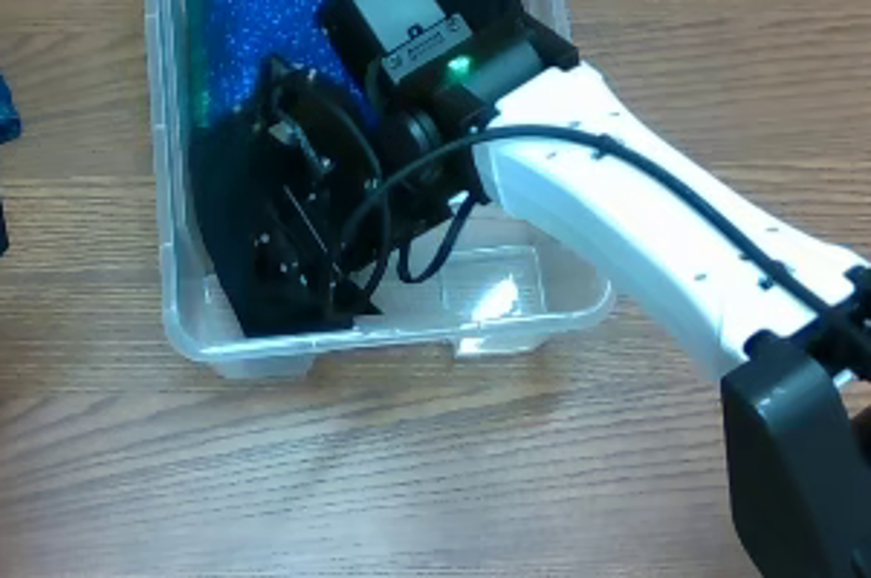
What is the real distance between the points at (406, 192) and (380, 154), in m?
0.03
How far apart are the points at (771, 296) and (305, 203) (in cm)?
31.5
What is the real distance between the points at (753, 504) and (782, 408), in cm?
6.4
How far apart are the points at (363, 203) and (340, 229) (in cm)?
2.2
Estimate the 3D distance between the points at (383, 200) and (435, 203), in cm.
2.9
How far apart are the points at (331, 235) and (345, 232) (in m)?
0.01
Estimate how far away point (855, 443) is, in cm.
45.8
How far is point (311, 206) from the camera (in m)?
0.75
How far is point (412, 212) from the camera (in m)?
0.73
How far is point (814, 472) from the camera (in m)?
0.45
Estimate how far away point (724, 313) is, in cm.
48.2
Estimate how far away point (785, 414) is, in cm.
44.7
